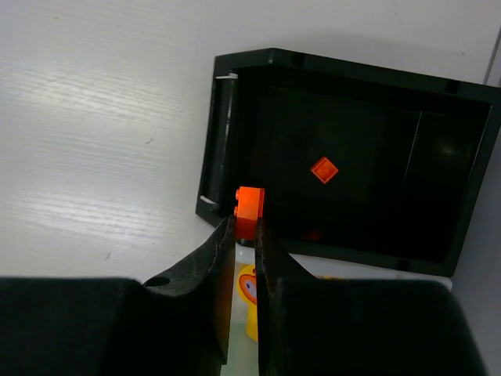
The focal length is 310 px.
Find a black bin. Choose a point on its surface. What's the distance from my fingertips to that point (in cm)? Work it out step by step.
Where the fingertips would meet: at (245, 224), depth ≈ 14.9 cm
Black bin: at (344, 63), depth ≈ 17.4 cm
Forward = object depth - fingertip depth = 17.4 - 14.9 = 2.5 cm
Right of the fingertips ≈ 5.6 cm
Down from the fingertips ≈ -8.8 cm
Distance = √(forward² + right² + down²) = √(2.5² + 5.6² + (-8.8)²) = 10.7 cm
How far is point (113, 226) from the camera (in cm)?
27.4
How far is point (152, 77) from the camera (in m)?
0.247
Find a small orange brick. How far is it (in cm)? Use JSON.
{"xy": [249, 205], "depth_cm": 14.5}
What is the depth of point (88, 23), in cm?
23.9
